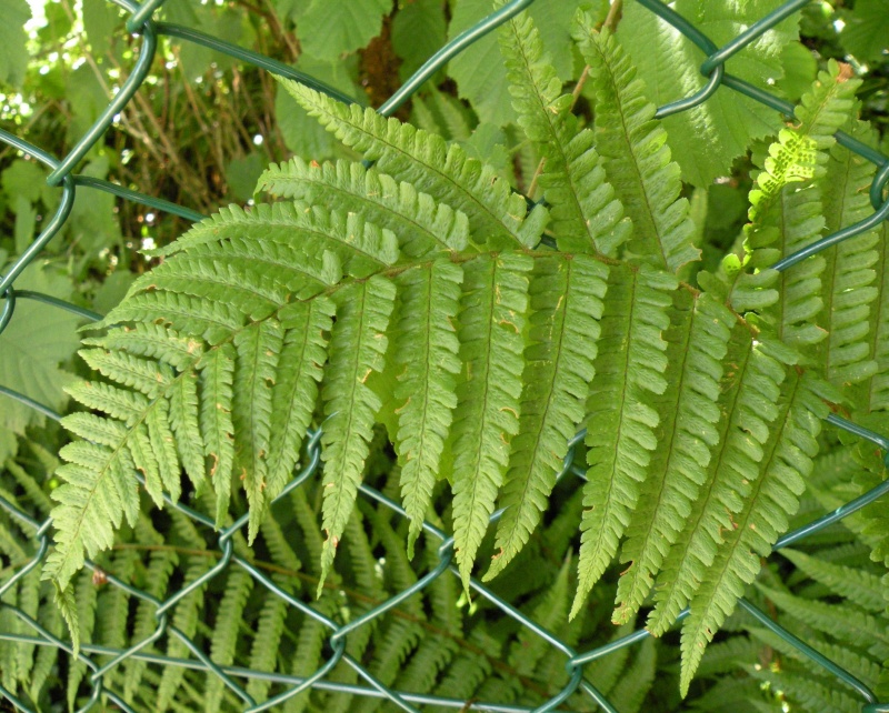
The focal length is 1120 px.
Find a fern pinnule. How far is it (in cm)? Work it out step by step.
Location: (621, 412)
Endpoints: (575, 615), (645, 265)
Apparent size = √((645 − 575)² + (615 − 265)²) = 357 px
Actual size ≈ 12.2 cm
Distance from the camera = focal length × actual size ÷ apparent size = 1120 × 12.2 ÷ 357 = 38.3 cm
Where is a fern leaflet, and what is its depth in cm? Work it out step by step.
Location: (636, 154)
Endpoints: (587, 17), (676, 270)
Apparent size = √((676 − 587)² + (270 − 17)²) = 268 px
Actual size ≈ 9.3 cm
Distance from the camera = focal length × actual size ÷ apparent size = 1120 × 9.3 ÷ 268 = 38.9 cm
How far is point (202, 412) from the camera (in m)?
0.40
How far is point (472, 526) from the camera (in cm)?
38.4
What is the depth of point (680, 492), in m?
0.39
